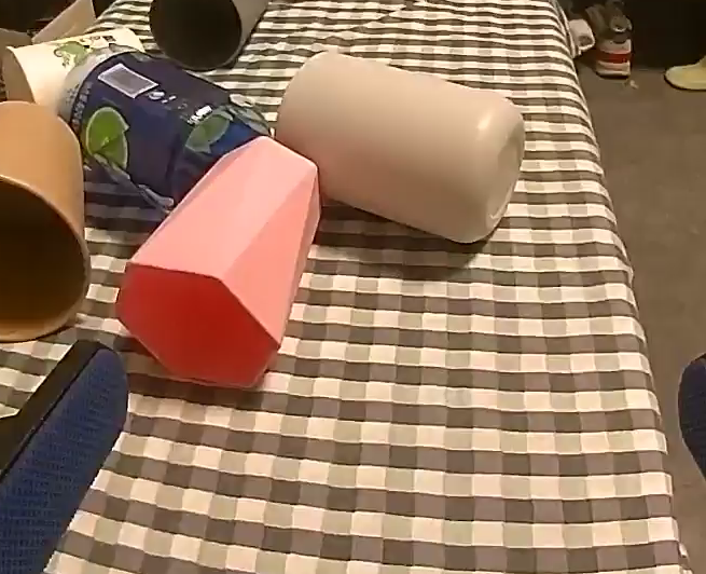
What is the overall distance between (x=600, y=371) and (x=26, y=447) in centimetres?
21.8

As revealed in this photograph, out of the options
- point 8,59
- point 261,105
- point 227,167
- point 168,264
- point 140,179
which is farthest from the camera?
point 261,105

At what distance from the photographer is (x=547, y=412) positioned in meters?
0.238

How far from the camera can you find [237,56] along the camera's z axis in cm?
44.3

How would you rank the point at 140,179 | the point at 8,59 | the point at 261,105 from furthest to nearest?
the point at 261,105, the point at 8,59, the point at 140,179

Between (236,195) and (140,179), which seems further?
(140,179)

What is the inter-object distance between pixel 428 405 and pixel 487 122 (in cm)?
11.7

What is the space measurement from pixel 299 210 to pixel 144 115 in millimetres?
90

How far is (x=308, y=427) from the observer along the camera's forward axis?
243 mm

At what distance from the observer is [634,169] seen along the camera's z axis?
1.130 metres

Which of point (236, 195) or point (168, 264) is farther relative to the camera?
point (236, 195)

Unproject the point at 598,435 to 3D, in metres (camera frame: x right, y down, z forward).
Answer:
(0.088, 0.057, 0.229)

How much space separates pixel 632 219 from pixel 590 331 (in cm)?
87.5

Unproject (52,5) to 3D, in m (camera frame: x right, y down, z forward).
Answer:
(-0.661, -0.568, 1.229)

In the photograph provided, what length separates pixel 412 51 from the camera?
436mm

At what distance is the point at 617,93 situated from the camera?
51.41 inches

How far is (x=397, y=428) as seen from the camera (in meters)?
0.240

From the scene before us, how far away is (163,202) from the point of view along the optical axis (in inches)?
11.35

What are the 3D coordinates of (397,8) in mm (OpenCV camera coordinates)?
(33, -216, 486)

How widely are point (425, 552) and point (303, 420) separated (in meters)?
0.068

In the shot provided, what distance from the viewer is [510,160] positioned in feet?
0.905

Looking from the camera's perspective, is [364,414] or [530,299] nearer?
[364,414]

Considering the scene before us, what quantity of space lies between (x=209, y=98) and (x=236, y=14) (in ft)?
0.565
